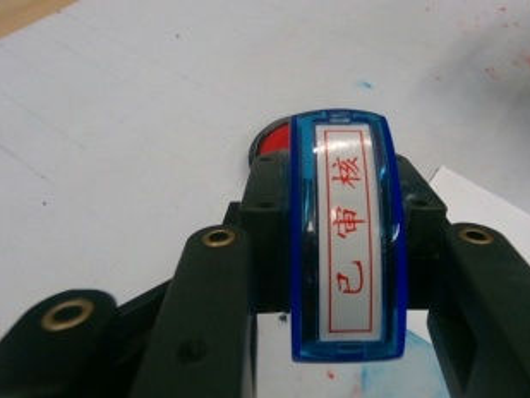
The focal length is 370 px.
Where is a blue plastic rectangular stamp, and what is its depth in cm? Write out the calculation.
Pixel: (347, 217)
Edge pixels: (346, 110), (349, 359)
Apparent span = √((349 - 346)² + (359 - 110)²) = 249 px
Physical span ≈ 6.0 cm
Distance = focal length · physical span / apparent span = 370 · 6.0 / 249 = 8.9 cm
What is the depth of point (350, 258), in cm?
8.1
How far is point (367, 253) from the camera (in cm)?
8.1
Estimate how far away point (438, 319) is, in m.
0.081
